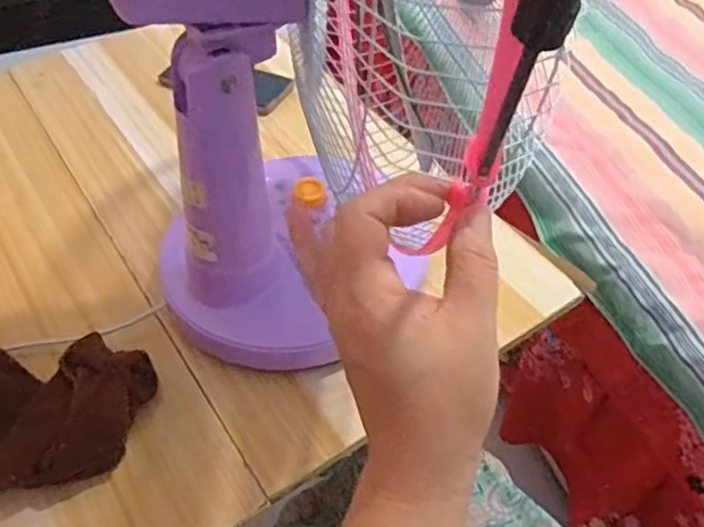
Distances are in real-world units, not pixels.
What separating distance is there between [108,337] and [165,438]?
0.116 m

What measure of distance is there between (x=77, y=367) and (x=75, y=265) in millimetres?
188

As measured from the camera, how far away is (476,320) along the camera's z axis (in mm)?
264

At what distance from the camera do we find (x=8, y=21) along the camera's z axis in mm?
2078

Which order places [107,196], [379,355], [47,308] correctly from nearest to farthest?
[379,355], [47,308], [107,196]

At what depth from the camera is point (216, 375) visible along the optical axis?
560 millimetres

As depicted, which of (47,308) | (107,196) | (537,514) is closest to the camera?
(537,514)

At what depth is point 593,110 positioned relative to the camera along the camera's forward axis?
85.3 centimetres

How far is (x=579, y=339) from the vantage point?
800mm

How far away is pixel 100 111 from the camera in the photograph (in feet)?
2.610

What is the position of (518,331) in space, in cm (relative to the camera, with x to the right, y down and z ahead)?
(15.1, 6.1, 59.0)

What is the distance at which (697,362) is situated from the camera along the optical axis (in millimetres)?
633

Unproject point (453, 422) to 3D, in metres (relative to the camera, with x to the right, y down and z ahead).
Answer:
(0.040, 0.063, 0.260)

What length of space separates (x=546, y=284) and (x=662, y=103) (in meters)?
0.399

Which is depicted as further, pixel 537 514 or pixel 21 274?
pixel 21 274

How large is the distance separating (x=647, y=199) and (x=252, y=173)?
19.24 inches

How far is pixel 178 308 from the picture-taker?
55.4 centimetres

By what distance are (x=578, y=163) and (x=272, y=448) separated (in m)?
0.519

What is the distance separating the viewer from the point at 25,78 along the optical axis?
0.838 meters

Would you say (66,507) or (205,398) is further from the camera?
(205,398)

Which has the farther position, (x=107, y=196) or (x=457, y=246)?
(x=107, y=196)

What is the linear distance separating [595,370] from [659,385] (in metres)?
0.103

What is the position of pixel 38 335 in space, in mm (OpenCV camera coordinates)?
(-276, 63, 579)
